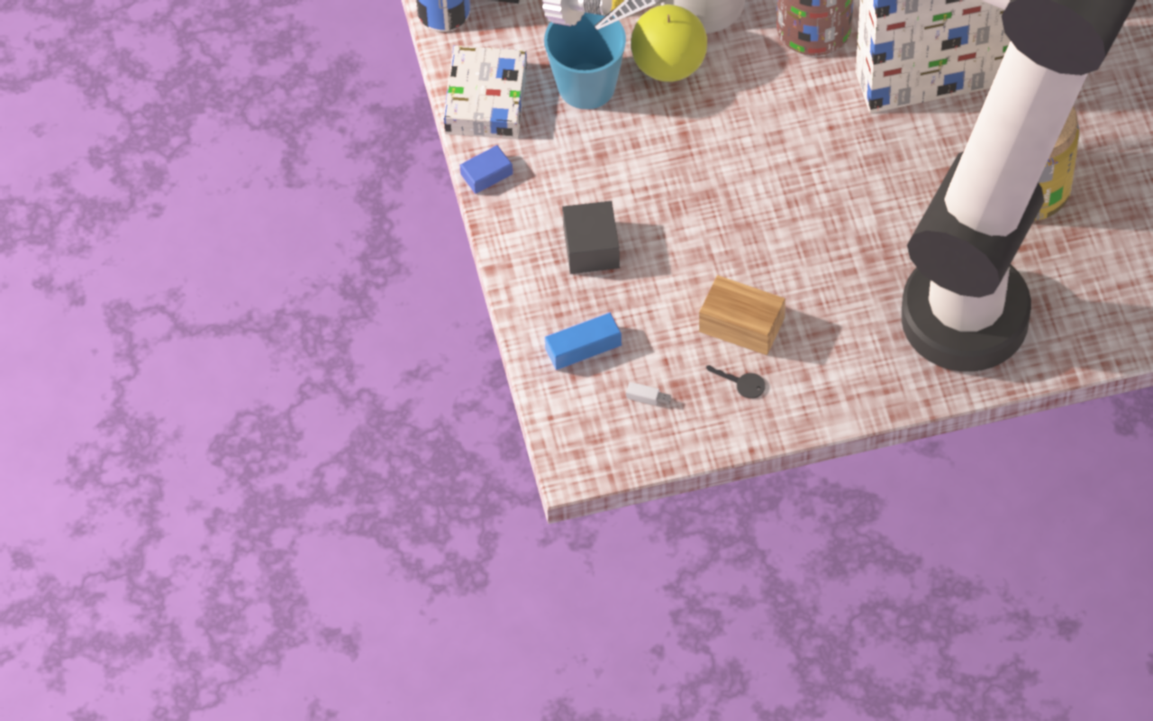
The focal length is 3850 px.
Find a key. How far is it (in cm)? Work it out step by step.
Position in the image: (743, 382)
Opposite edges: (707, 371), (763, 390)
Size in pixels = sqrt((763 - 707)**2 + (390 - 371)**2) = 59 px
Real size ~ 5.6 cm
Depth = focal length * real size / size in pixels = 3850 * 5.6 / 59 = 365.4 cm
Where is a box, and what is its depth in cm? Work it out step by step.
Position in the image: (485, 92)
Opposite edges: (448, 87), (523, 96)
Size in pixels = sqrt((523 - 448)**2 + (96 - 87)**2) = 76 px
Real size ~ 7.4 cm
Depth = focal length * real size / size in pixels = 3850 * 7.4 / 76 = 374.9 cm
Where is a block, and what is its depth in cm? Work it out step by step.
Position in the image: (741, 314)
Opposite edges: (704, 302), (779, 328)
Size in pixels = sqrt((779 - 704)**2 + (328 - 302)**2) = 79 px
Real size ~ 7.4 cm
Depth = focal length * real size / size in pixels = 3850 * 7.4 / 79 = 360.6 cm
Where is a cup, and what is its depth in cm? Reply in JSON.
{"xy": [585, 59], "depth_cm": 376.7}
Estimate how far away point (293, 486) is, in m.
4.471
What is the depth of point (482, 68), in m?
3.740
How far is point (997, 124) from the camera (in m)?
3.275
